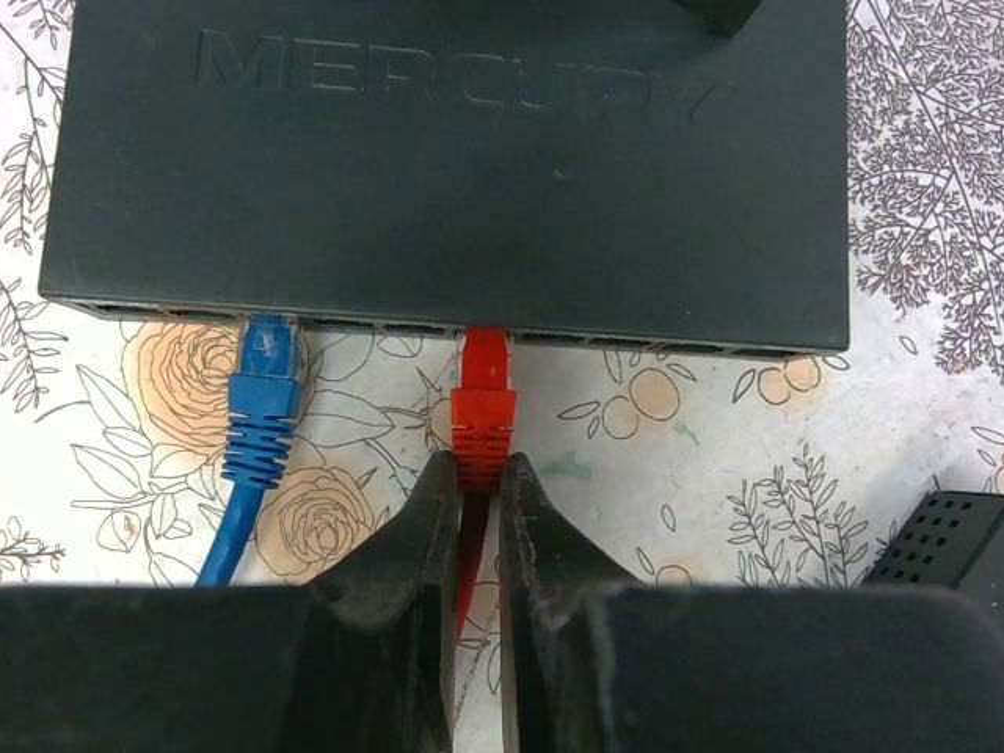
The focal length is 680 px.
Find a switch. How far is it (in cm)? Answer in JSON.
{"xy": [440, 174], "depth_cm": 13.2}
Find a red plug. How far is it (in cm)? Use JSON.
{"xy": [483, 394], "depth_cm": 13.5}
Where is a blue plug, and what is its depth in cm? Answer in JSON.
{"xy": [265, 385], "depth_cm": 13.8}
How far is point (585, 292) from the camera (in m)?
0.133
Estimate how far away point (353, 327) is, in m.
0.152
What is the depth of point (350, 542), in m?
0.149
